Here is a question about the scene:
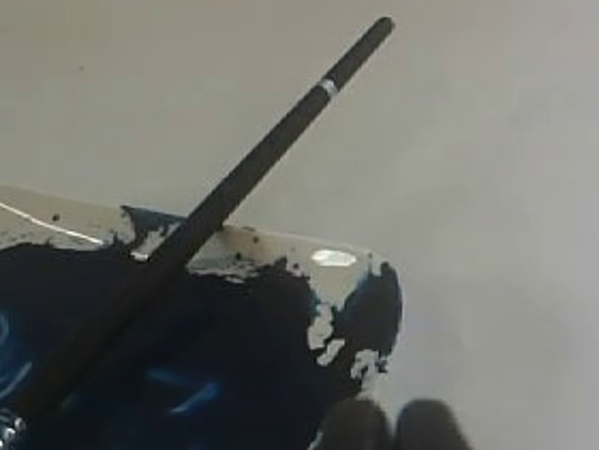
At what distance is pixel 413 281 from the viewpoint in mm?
391

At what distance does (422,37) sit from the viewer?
1.815 ft

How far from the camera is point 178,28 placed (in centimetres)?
59.0

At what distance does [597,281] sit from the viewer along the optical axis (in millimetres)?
379

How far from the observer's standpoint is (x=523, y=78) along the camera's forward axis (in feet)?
1.66

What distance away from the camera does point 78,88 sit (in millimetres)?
543

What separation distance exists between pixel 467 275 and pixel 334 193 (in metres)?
0.08

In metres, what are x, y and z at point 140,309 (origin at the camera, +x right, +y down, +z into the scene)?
(-0.056, 0.030, 0.376)

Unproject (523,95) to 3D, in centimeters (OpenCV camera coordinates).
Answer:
(10.6, -6.2, 49.4)

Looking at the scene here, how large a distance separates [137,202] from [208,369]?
0.12m

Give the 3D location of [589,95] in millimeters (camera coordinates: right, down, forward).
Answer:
(136, -61, 487)

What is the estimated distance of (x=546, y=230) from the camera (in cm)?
40.7

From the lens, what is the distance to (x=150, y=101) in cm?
52.5

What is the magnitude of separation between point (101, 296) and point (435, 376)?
12.8 centimetres

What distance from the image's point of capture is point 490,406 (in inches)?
13.27

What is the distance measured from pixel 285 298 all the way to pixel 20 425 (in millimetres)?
96

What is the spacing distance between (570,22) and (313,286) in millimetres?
260

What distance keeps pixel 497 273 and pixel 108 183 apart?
0.18 metres
